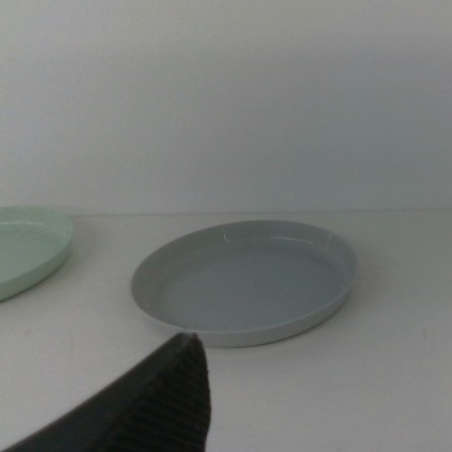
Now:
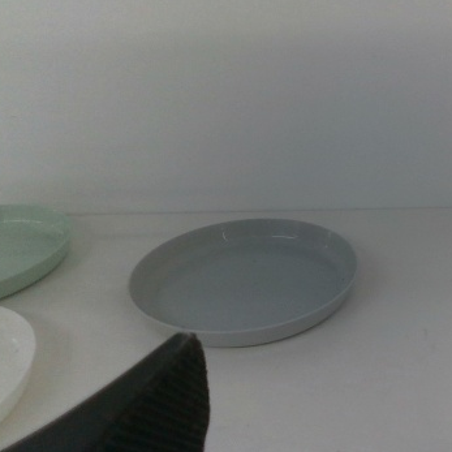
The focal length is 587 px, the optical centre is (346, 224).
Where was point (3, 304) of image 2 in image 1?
[5, 305]
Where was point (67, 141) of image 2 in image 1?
[68, 143]
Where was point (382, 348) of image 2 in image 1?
[382, 349]
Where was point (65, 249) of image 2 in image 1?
[67, 250]
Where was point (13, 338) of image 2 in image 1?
[16, 338]
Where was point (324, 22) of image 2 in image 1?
[325, 25]
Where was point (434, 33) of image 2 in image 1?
[434, 36]
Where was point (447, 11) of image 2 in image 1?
[446, 14]
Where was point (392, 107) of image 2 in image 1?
[392, 109]
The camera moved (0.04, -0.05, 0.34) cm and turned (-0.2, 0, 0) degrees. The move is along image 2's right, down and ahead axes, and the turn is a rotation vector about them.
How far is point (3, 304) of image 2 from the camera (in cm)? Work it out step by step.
Match in image 1: (5, 305)
Lens distortion: small
With the camera's turn undone = (5, 305) rotated by (0.2, 0, 0) degrees = (5, 303)
Shift in x = 5 - 3 = 2 px, too small to triangulate
Estimated depth ≈ 48.8 cm
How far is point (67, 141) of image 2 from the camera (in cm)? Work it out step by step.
Match in image 1: (68, 143)
Lens distortion: small
With the camera's turn undone = (68, 143) rotated by (0.2, 0, 0) degrees = (68, 141)
Shift in x = 68 - 67 = 1 px, too small to triangulate
Estimated depth ≈ 61.6 cm
